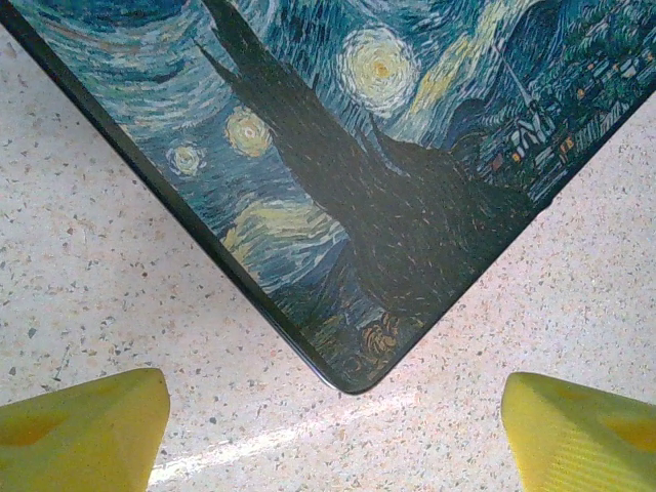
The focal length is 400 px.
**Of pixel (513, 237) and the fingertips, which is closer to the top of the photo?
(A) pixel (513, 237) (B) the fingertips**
A

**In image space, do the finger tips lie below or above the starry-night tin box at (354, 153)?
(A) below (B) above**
A

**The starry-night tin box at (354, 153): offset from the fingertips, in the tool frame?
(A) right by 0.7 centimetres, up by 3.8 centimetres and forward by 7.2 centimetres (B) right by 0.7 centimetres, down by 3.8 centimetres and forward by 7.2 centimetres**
A

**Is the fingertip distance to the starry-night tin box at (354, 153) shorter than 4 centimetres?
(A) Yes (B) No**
B

